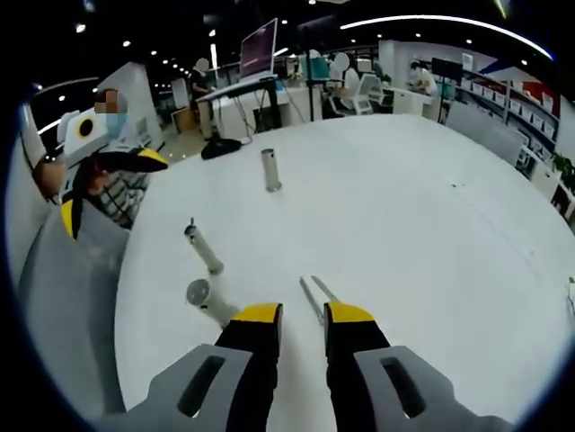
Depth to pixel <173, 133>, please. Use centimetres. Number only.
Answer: 397.8
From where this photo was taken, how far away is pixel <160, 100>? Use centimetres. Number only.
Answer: 322.6
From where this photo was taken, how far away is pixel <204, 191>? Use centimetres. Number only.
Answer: 31.6
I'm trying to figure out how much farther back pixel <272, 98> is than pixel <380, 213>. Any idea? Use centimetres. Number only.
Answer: 49.1
